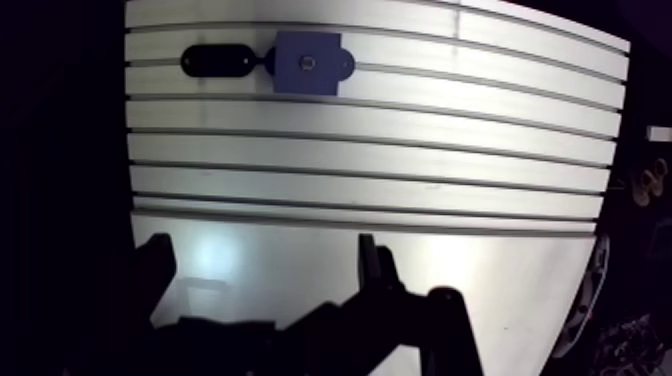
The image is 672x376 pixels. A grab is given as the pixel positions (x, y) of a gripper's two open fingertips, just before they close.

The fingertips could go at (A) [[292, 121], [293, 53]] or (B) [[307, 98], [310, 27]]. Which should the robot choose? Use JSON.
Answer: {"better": "B", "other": "finger_hits_object"}

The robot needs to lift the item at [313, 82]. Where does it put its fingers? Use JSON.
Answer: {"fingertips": [[272, 61], [346, 64]]}

